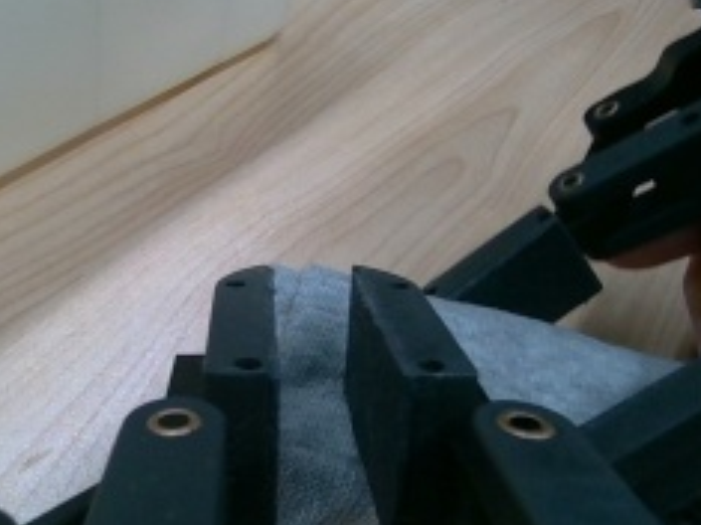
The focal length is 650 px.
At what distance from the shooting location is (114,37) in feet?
0.55

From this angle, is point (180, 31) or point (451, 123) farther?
point (451, 123)

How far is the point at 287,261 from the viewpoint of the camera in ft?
0.56

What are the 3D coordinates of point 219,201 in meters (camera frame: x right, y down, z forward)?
(-0.037, -0.017, 0.179)

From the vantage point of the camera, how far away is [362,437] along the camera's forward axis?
0.296 feet

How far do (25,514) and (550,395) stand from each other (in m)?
0.09

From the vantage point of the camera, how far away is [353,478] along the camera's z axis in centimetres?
9.3

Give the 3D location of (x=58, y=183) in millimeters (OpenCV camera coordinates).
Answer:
(-80, -22, 168)

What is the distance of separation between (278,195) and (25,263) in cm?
7.3

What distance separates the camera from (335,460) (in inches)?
3.69

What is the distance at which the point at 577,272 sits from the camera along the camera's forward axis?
145 millimetres

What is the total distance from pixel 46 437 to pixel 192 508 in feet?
0.25

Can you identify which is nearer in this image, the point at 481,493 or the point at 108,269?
the point at 481,493

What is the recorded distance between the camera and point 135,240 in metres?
0.16

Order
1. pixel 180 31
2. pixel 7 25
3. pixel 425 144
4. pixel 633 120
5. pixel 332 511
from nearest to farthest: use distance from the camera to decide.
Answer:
pixel 332 511 < pixel 7 25 < pixel 633 120 < pixel 180 31 < pixel 425 144

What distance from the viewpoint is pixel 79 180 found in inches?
6.74

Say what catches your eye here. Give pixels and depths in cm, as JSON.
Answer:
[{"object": "cloth", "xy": [541, 362], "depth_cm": 10.5}]

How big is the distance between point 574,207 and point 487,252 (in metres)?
0.02
